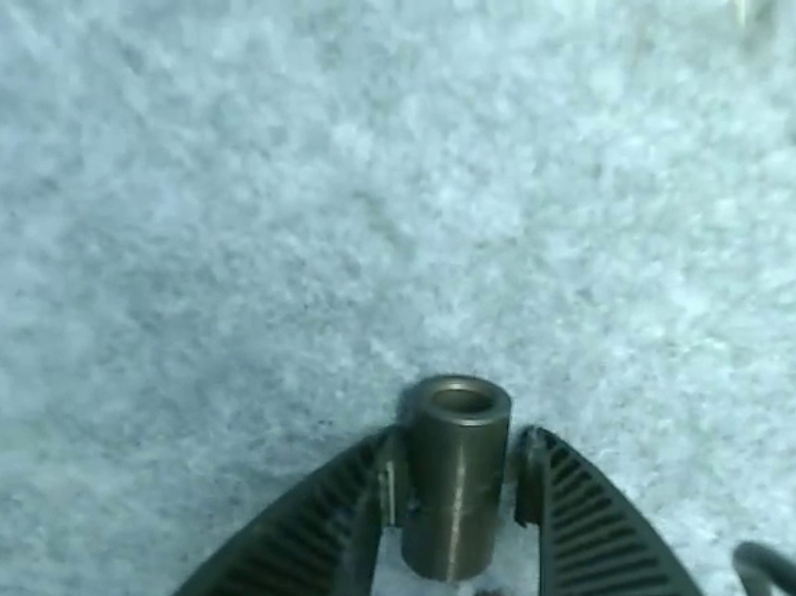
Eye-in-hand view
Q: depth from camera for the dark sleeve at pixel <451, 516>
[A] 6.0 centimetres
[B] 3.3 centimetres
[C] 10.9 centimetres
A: [C] 10.9 centimetres
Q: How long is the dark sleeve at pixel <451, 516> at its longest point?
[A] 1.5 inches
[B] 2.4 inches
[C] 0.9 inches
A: [A] 1.5 inches
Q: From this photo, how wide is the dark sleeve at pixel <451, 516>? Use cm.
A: 1.7 centimetres
